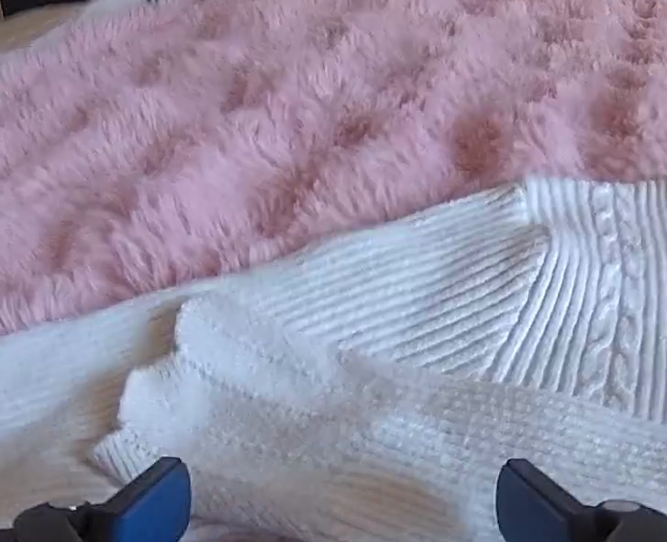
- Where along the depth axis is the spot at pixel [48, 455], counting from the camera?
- 19.0 centimetres.
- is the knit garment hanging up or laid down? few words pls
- laid down
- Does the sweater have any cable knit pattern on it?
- Yes, there's a braided cable running down the right side.
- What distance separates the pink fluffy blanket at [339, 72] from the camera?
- 39.2 centimetres.
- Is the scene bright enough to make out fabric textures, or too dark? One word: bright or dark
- Bright
